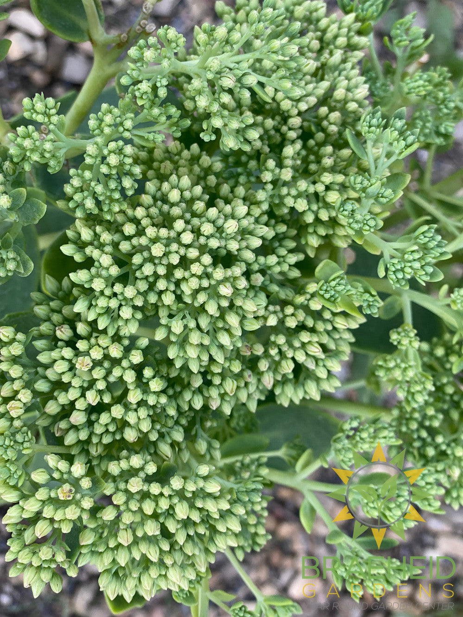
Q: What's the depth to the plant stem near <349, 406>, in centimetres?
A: 29 centimetres
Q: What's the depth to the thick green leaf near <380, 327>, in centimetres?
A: 29 centimetres
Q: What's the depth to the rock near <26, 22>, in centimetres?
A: 35 centimetres
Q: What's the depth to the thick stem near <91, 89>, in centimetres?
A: 26 centimetres
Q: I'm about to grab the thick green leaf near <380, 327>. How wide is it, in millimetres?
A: 32 millimetres
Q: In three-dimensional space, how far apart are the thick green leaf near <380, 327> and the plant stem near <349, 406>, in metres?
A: 0.03 metres
